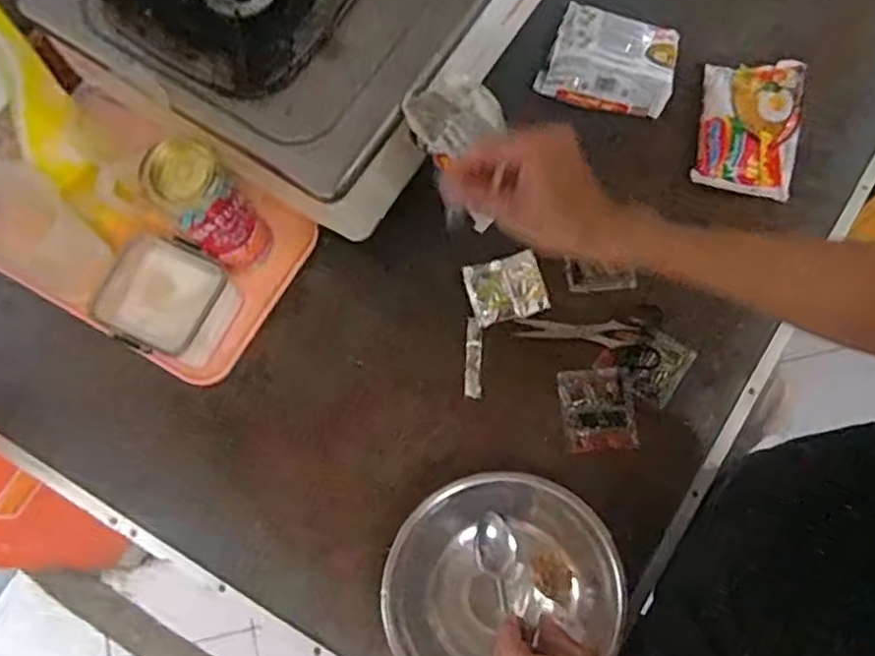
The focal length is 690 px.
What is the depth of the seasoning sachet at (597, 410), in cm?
70.8
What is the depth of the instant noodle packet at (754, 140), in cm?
75.1
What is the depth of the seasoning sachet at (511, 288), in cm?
73.5
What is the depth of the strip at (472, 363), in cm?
71.6
